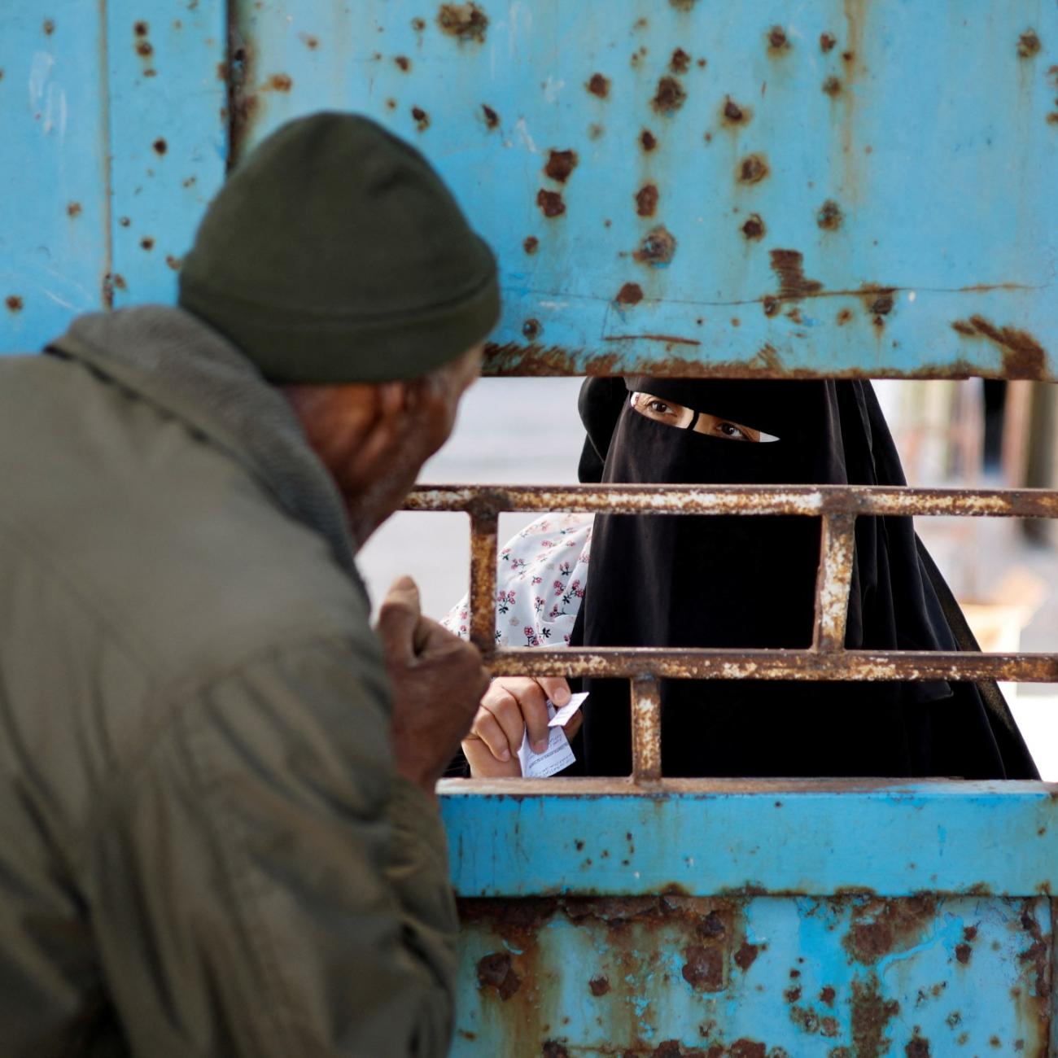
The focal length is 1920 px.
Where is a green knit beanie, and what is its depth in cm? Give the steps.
Location: (341, 258)
Edge pixels: (204, 223), (496, 299)
Apparent size = √((496 - 204)² + (299 - 223)²) = 302 px
Real size ≈ 20.8 cm
Depth = focal length · real size / apparent size = 1920 · 20.8 / 302 = 132.2 cm
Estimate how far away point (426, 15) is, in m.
1.601
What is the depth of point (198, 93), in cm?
159.3
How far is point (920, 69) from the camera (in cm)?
161.8
